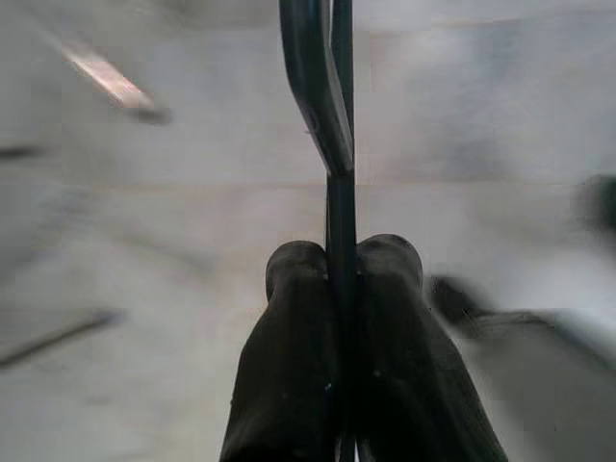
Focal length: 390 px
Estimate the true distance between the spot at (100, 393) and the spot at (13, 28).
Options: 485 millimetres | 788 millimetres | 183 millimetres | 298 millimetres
788 millimetres

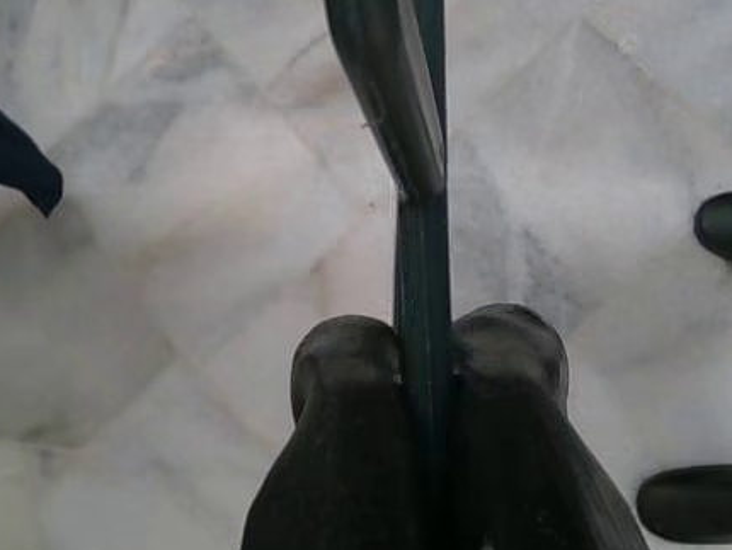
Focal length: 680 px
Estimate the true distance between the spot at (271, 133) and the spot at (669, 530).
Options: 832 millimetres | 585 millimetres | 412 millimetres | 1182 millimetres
585 millimetres

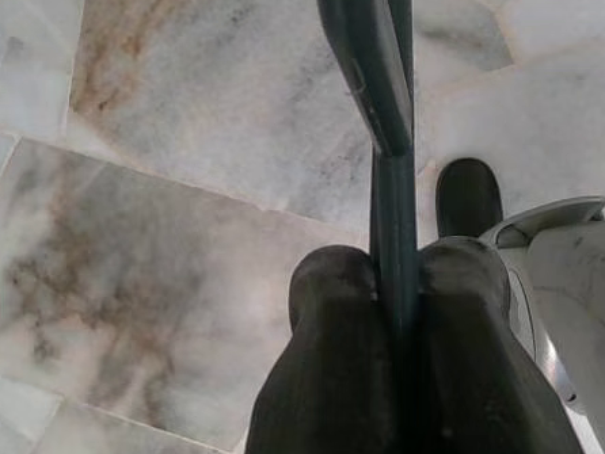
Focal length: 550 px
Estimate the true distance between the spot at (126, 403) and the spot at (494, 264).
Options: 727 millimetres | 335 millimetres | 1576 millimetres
727 millimetres

